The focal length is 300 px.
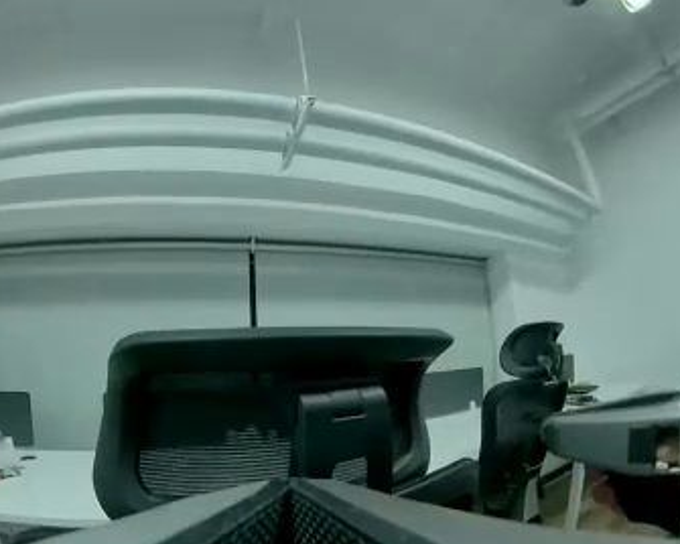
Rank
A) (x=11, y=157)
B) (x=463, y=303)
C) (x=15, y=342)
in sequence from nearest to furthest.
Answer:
(x=11, y=157) → (x=15, y=342) → (x=463, y=303)

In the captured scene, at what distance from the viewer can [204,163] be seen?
1334mm

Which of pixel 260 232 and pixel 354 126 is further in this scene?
pixel 260 232

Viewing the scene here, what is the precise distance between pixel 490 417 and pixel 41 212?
6.711 ft

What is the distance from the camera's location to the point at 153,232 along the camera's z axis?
1.37 meters

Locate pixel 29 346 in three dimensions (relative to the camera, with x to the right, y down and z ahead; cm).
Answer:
(-149.7, 29.3, 99.4)

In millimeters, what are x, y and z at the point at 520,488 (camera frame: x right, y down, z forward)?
(670, 704, 859)

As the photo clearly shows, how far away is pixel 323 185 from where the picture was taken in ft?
5.17

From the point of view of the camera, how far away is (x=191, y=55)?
153.9 cm

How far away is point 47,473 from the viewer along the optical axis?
1.824 feet

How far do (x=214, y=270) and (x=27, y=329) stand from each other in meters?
1.03

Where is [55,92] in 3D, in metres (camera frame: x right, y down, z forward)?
(-1.426, -1.073, 1.151)

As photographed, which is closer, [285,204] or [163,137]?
[163,137]

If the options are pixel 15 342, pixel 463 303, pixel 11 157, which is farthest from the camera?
pixel 463 303

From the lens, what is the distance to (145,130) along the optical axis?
1.02m

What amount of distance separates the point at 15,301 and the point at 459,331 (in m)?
2.66

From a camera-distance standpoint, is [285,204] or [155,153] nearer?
[155,153]

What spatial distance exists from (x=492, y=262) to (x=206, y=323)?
6.575ft

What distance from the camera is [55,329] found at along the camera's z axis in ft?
3.54

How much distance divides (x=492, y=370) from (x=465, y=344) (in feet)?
1.08

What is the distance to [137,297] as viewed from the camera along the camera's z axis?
130.3cm

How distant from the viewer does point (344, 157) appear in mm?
1372

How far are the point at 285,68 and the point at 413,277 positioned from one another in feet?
5.00
